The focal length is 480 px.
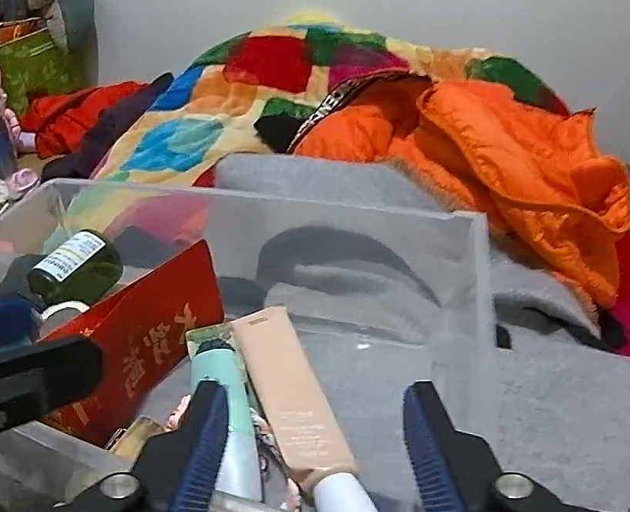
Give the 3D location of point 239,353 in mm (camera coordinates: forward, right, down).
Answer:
(233, -38, 48)

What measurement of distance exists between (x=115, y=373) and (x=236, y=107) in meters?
0.599

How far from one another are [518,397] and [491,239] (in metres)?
0.223

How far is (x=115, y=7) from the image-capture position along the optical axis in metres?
1.580

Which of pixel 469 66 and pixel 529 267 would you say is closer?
pixel 529 267

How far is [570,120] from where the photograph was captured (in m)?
0.575

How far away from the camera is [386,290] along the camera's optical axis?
24.2cm

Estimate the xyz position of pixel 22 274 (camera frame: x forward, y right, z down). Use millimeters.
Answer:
(246, -174, 9)

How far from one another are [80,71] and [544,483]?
6.613ft

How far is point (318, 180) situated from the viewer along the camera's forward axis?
0.398 metres

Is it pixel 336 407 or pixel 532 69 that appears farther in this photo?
pixel 532 69

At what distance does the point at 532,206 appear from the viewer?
371 millimetres

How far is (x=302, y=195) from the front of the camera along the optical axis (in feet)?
1.244

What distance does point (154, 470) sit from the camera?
0.266 ft

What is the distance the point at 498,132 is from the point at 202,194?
307 millimetres

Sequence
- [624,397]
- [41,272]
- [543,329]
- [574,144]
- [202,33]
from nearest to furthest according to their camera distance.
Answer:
[624,397]
[41,272]
[543,329]
[574,144]
[202,33]

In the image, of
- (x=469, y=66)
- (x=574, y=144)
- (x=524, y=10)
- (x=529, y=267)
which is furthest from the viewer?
(x=524, y=10)

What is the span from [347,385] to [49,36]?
182.5 cm

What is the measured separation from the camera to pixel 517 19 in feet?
4.571

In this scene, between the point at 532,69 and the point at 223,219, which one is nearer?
the point at 223,219

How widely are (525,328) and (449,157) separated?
0.179 metres

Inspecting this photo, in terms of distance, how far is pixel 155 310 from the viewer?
0.215 meters

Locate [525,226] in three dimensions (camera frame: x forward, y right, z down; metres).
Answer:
(0.380, 0.178, -0.026)
